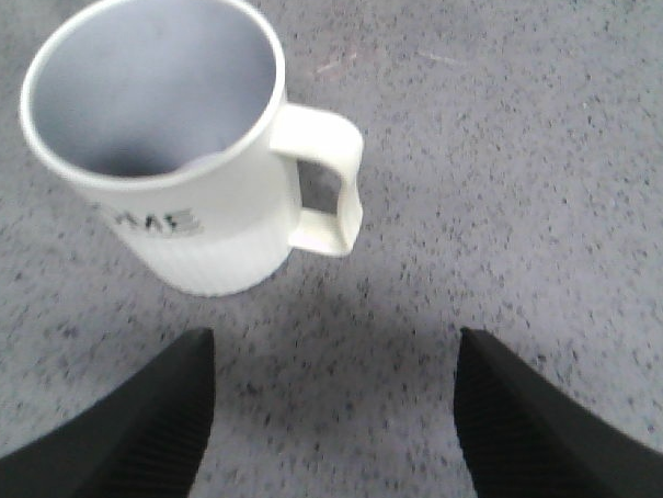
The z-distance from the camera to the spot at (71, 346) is 23.2 centimeters.
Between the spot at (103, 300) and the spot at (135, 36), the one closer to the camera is the spot at (135, 36).
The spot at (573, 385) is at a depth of 21.9 centimeters.
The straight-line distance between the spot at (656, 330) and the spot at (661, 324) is 0.4 centimeters.
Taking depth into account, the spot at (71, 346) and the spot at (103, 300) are 2.3 centimeters apart.
